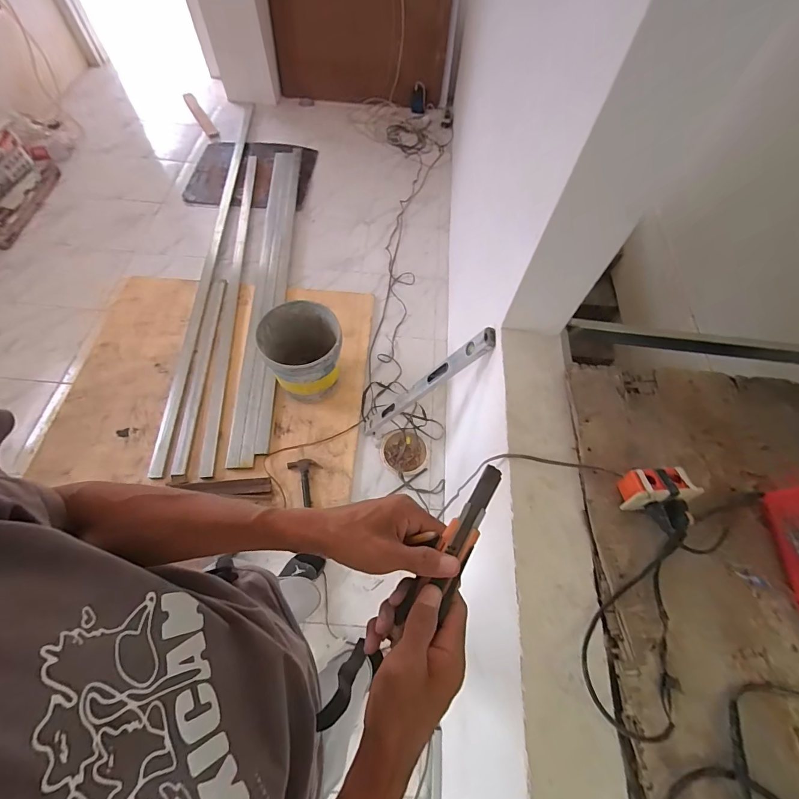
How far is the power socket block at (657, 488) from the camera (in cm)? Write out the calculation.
Endpoints: (620, 504), (704, 491)
Real size ≈ 15.3 cm
Size in pixels = √((704 - 620)² + (504 - 491)²) = 85 px
Focal length ≈ 370 px
Distance = focal length × real size / size in pixels = 370 × 15.3 / 85 = 66.6 cm
